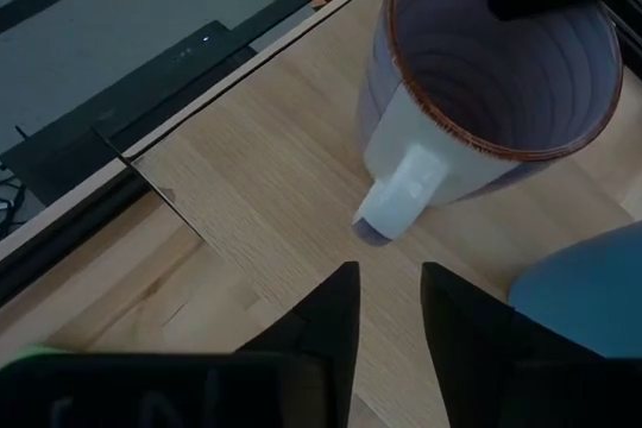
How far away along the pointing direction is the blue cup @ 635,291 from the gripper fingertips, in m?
0.010 metres

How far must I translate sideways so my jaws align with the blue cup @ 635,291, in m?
0.077 metres to the right

